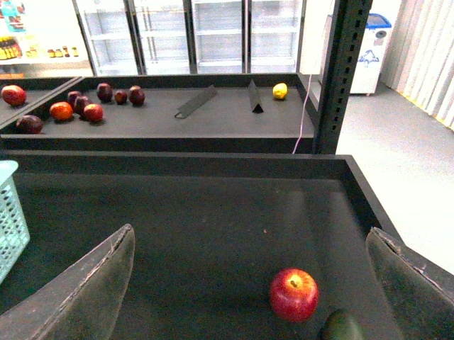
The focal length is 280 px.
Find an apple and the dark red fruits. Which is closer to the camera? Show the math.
Apple: pixel (294, 294), depth ~ 44.1 cm
Dark red fruits: pixel (93, 112), depth ~ 116.6 cm
Depths: 44.1 < 116.6
Closer: apple
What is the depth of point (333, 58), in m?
0.664
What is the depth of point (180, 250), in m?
0.603
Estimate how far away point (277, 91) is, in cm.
133.1
